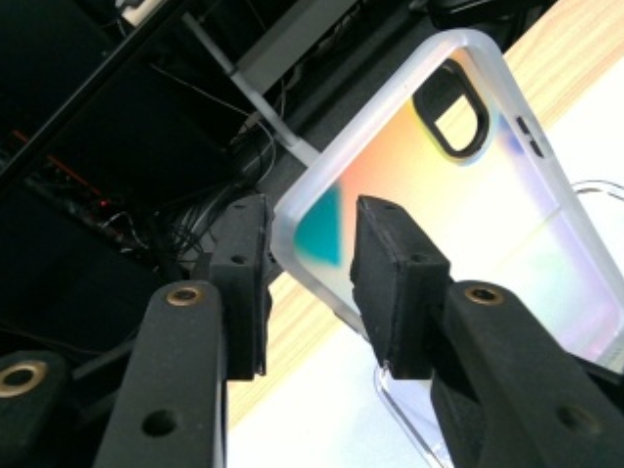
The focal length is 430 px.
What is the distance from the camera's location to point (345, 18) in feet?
6.15

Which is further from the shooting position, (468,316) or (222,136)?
(222,136)

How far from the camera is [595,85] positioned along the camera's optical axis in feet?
0.83

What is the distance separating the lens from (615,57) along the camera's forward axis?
25.8cm

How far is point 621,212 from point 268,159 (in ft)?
4.92

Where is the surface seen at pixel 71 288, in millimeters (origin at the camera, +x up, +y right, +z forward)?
(-156, -683, 1161)

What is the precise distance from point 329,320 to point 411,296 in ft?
0.66

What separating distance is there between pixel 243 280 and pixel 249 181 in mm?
1580

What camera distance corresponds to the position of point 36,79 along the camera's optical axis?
4.109 ft

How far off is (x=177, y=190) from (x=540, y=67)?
59.53 inches

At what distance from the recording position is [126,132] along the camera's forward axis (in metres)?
1.42

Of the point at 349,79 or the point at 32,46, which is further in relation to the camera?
the point at 349,79

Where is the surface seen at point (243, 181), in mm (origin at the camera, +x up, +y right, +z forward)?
(201, -262, 1607)

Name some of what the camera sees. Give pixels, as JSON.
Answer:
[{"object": "translucent phone case", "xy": [468, 183]}]

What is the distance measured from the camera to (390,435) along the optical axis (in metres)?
0.20

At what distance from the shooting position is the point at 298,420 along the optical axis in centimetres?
23.8

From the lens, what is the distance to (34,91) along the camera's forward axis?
128.0 centimetres

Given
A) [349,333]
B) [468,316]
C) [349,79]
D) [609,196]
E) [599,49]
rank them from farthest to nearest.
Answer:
[349,79], [599,49], [349,333], [609,196], [468,316]
